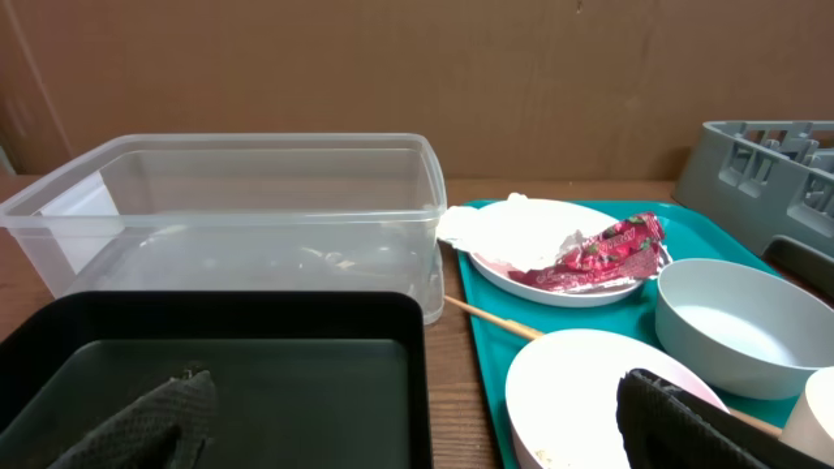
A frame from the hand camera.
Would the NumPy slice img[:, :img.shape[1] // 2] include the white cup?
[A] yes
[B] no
[B]
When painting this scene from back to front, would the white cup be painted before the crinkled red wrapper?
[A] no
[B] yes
[A]
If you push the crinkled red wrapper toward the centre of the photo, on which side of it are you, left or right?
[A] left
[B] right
[B]
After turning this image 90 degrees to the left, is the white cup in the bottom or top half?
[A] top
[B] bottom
[A]
